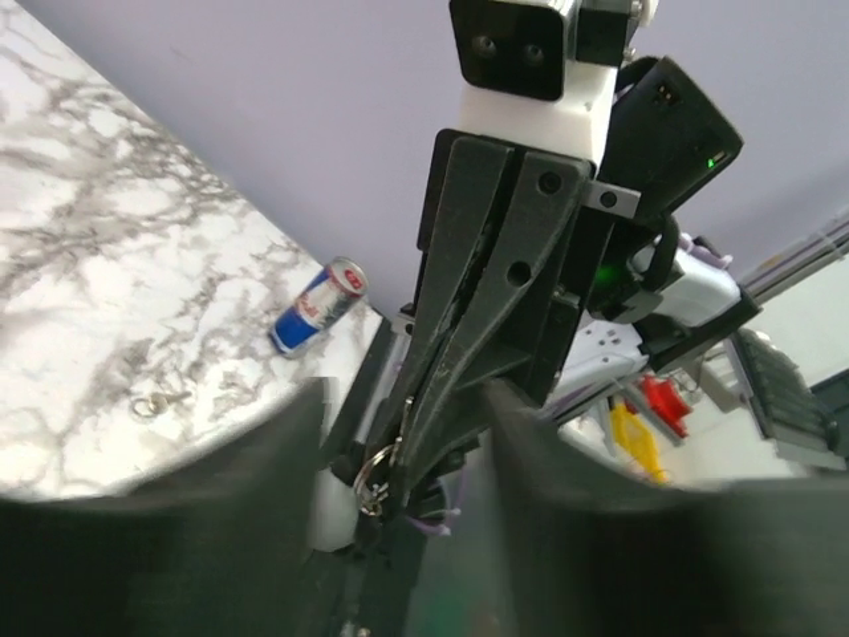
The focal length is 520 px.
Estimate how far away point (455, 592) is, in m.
0.58
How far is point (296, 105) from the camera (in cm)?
70.0
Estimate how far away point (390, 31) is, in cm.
63.4
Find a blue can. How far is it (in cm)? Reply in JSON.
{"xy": [337, 288], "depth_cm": 54.9}
